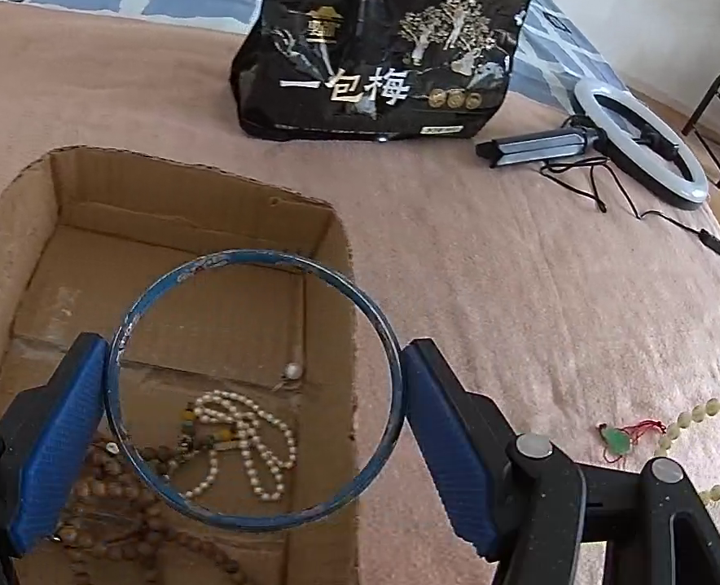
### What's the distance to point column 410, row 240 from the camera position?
I'd say 358 mm.

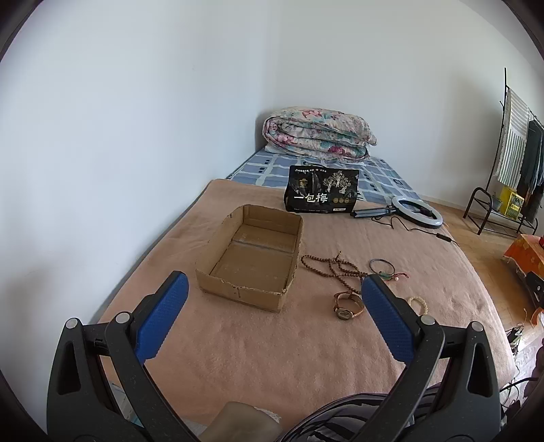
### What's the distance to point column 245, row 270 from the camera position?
I'd say 427 mm.

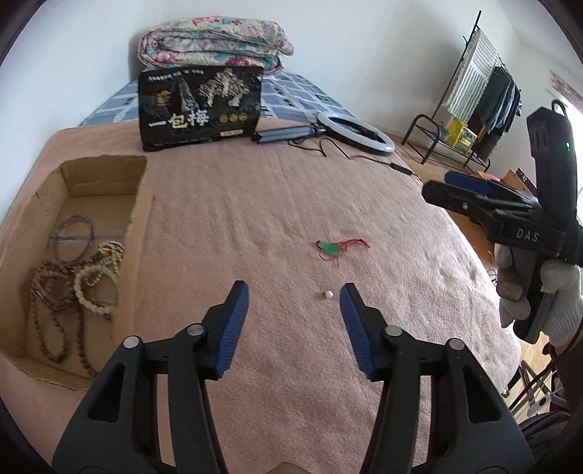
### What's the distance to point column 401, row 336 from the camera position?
I'd say 70 mm.

